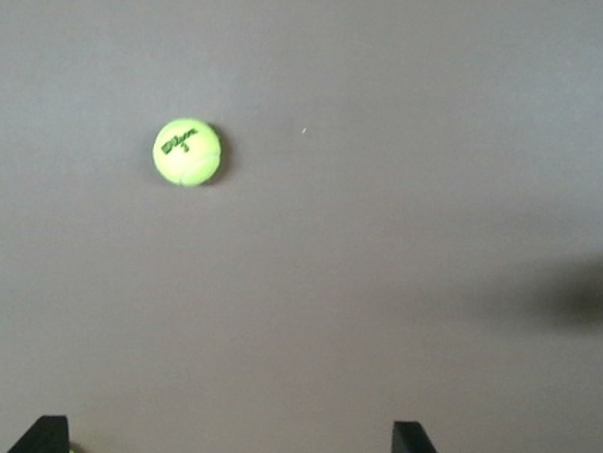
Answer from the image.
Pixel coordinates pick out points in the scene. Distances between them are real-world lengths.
Query: Compute the norm of the vector from the spot at pixel <285, 305> to the spot at pixel <442, 247>.
Result: 18.2 cm
Query: Estimate depth: the spot at pixel <454, 309>.
Result: 60.6 cm
Query: Say how far the spot at pixel <454, 309> is from the spot at pixel <379, 31>.
Result: 30.6 cm
